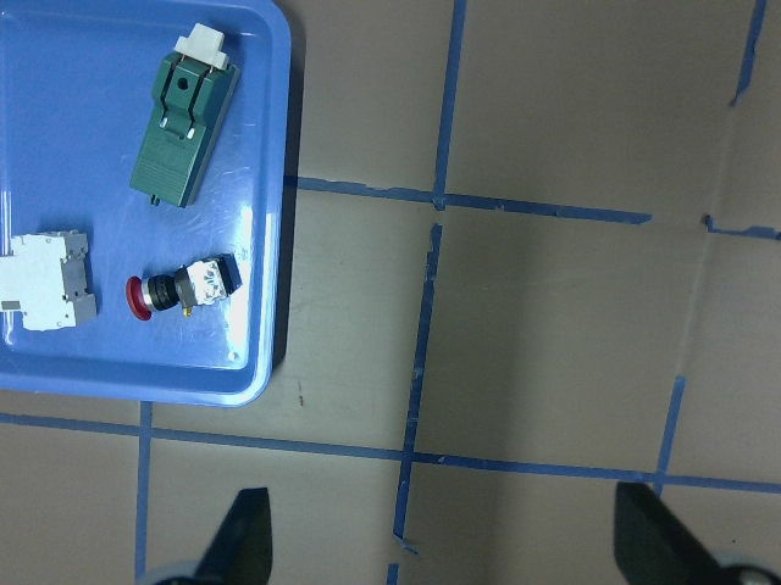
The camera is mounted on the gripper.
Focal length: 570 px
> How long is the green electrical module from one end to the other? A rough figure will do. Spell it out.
Fourteen centimetres.
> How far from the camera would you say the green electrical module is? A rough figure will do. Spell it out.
Forty-one centimetres.
